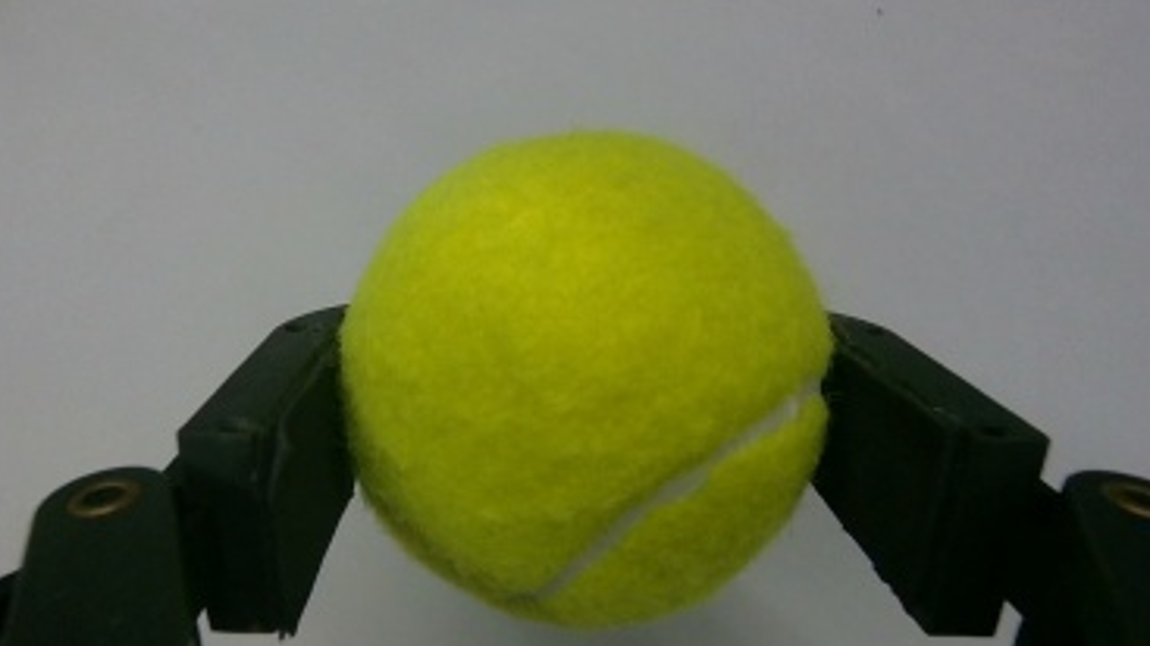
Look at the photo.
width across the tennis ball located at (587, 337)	58 millimetres
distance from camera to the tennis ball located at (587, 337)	71 millimetres
